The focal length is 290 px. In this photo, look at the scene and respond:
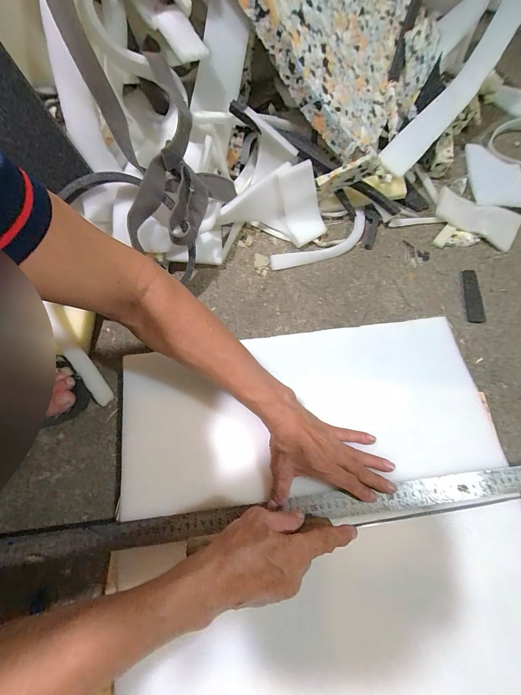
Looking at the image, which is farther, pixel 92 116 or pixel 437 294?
pixel 437 294

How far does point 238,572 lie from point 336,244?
0.50 metres

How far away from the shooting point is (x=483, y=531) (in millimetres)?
364

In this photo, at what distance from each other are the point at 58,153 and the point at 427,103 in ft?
2.11

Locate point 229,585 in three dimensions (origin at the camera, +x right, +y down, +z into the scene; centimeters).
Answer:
(-2.7, 20.4, 25.1)

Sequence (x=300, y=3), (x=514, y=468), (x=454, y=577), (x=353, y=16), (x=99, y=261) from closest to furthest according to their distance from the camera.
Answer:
1. (x=99, y=261)
2. (x=454, y=577)
3. (x=514, y=468)
4. (x=300, y=3)
5. (x=353, y=16)

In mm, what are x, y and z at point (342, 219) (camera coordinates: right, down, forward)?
(162, -254, 566)

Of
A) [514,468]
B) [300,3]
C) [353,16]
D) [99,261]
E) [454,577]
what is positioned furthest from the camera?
[353,16]

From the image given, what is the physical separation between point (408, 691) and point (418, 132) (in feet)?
2.62

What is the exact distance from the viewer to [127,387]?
0.43 metres

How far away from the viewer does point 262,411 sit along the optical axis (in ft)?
1.13

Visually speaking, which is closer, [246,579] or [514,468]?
[246,579]

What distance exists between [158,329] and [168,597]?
0.23m

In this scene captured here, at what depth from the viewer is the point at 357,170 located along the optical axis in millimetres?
469

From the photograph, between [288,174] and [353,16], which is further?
[353,16]

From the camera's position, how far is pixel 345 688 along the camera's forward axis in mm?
314

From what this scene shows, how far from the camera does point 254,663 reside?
328 millimetres

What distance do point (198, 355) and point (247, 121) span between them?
41.9 cm

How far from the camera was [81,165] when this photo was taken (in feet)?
1.37

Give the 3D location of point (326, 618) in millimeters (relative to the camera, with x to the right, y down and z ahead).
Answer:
(78, 319, 344)

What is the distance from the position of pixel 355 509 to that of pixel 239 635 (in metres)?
0.19

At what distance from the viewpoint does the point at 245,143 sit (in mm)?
563

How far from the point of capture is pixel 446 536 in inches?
14.10
